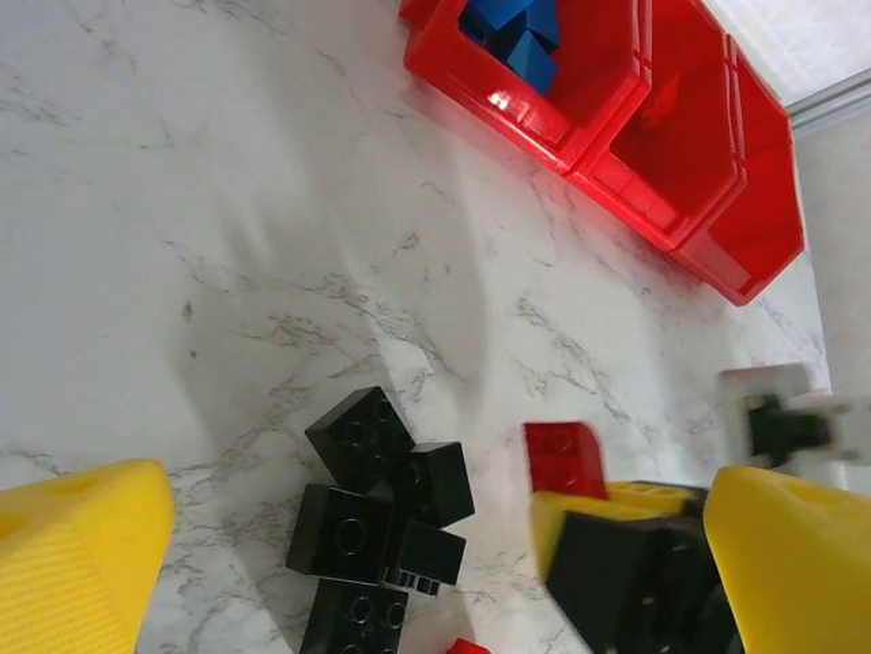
[request] What's the along-axis gap between the gripper tips and the black bricks at (374, 518)?
a: 74 mm
b: 37 mm
c: 19 mm
d: 10 mm
[reply] a
[request] Would the gripper have to move left or right to meet the held red brick at (565, 457)?
a: left
b: right
[reply] b
[request] What's the planar correction from the current tool axis to the black bricks at (374, 518)?
a: right 25 mm; up 94 mm
b: left 25 mm; down 94 mm
c: left 25 mm; up 94 mm
d: right 25 mm; down 94 mm
[reply] b
